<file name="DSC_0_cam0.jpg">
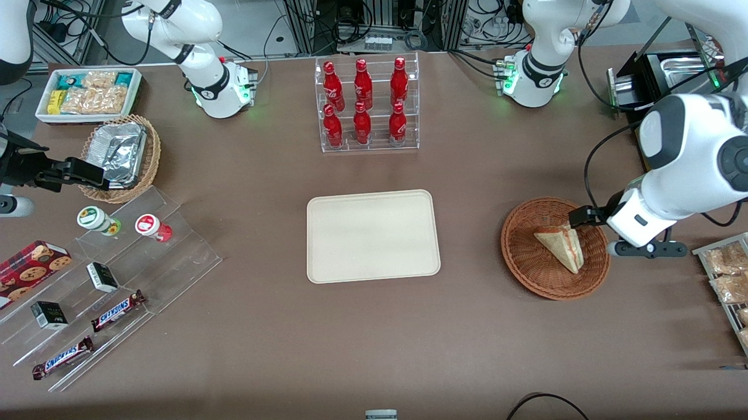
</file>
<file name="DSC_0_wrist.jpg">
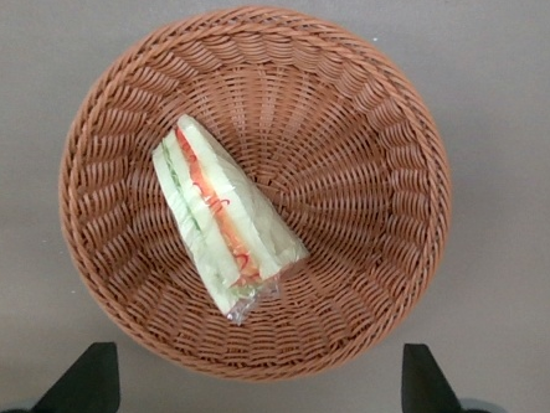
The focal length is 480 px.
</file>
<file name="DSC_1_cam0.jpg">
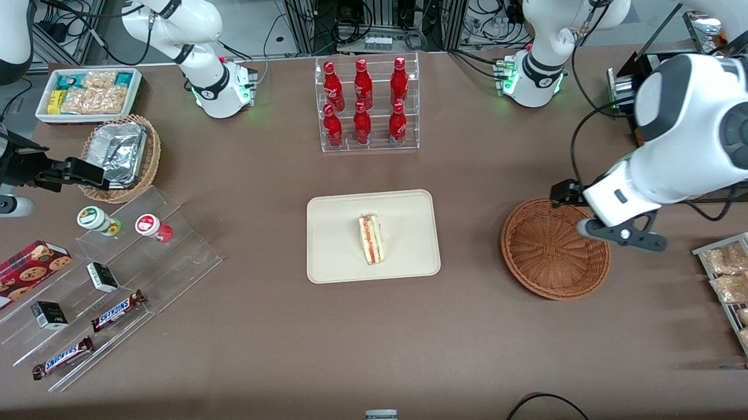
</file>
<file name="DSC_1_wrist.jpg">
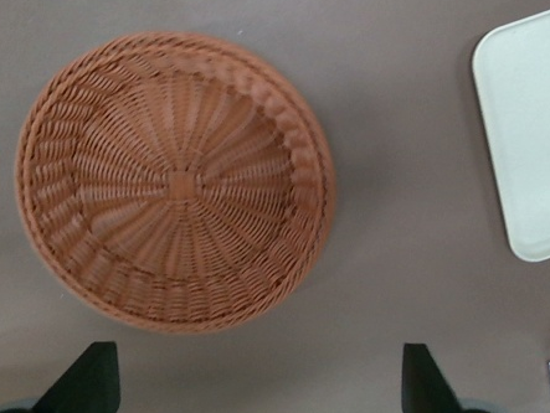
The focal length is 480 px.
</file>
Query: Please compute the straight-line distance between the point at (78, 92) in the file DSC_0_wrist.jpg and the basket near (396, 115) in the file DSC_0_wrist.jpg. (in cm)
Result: about 25.4 centimetres
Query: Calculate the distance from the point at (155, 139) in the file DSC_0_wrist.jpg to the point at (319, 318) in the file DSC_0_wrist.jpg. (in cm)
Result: about 20.5 centimetres
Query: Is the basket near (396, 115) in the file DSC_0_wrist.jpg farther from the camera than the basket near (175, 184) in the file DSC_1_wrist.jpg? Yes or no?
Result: no
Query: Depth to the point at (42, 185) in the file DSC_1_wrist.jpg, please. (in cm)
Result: about 46.1 centimetres
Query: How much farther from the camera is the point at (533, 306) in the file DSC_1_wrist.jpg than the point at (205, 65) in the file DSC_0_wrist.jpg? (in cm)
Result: 20.2 centimetres
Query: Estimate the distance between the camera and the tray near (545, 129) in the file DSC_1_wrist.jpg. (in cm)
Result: about 49.6 centimetres
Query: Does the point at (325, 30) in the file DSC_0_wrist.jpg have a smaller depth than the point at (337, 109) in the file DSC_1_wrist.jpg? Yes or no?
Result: yes
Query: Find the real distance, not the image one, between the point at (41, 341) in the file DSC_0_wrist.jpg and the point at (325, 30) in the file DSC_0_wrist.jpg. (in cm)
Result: about 38.0 centimetres
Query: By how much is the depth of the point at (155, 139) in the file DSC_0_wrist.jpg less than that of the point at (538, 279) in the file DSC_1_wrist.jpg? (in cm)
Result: 16.5 centimetres
